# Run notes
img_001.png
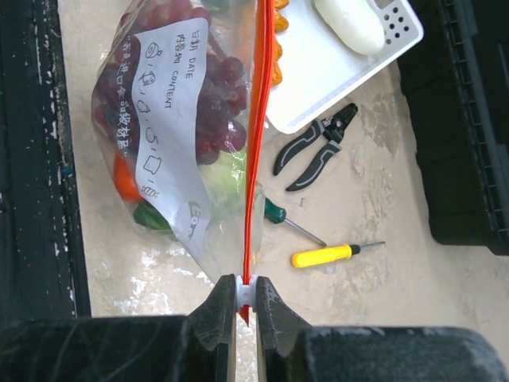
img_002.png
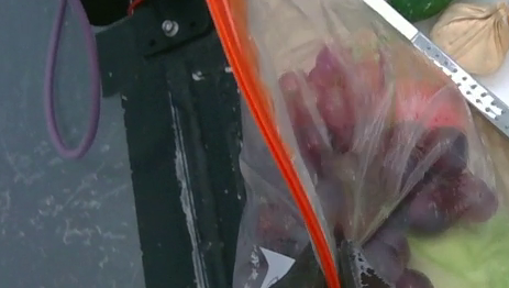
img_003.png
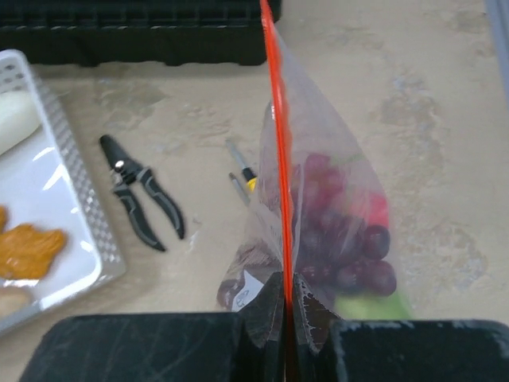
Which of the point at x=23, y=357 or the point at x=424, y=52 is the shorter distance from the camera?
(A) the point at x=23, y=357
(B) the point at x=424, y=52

A

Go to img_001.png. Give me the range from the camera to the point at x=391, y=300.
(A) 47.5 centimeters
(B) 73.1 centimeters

A

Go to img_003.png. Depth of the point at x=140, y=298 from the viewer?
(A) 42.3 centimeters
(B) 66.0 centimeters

A

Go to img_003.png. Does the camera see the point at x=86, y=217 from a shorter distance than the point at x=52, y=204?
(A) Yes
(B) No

A

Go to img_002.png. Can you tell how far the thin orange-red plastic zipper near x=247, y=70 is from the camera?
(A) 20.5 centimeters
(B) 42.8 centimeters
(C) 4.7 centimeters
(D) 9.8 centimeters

D

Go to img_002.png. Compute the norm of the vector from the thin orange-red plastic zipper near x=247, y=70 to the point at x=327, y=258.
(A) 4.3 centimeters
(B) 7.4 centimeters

A

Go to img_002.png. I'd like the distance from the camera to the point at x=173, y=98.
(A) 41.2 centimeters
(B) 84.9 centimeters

A

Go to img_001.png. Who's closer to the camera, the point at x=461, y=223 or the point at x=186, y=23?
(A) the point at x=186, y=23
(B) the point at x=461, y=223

A

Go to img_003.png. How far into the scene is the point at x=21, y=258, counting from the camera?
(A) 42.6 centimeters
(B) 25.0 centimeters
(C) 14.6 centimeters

A

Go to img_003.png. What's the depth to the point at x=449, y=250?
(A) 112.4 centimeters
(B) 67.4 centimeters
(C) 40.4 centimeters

C

